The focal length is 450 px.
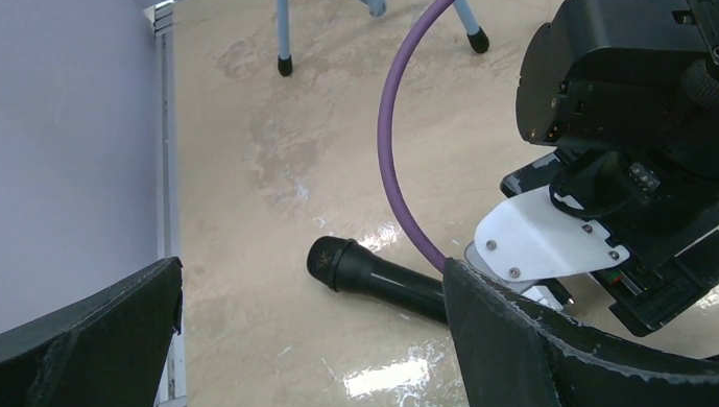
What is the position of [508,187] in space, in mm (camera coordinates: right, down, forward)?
(101, -11, 311)

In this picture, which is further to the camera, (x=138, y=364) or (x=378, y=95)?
(x=378, y=95)

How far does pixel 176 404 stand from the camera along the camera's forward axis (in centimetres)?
42.6

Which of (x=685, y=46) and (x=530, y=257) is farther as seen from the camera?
(x=530, y=257)

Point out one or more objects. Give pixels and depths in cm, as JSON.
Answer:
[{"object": "black microphone", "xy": [376, 276], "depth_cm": 38.8}]

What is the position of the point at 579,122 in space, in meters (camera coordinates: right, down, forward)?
(0.095, -0.035, 0.198)

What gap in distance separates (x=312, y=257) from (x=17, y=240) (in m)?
0.252

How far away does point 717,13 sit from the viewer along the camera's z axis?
0.179 meters

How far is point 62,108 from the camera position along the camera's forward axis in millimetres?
469

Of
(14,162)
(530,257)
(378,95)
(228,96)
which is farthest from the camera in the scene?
(228,96)

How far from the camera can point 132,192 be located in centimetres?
54.3

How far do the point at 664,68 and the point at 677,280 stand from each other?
5.52 inches

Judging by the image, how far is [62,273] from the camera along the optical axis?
399 millimetres

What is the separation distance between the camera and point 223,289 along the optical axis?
463 millimetres

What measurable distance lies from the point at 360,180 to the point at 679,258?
28.6cm

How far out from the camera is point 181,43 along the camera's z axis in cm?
67.4

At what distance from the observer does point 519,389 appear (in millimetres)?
90

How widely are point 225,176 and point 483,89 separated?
0.310 m
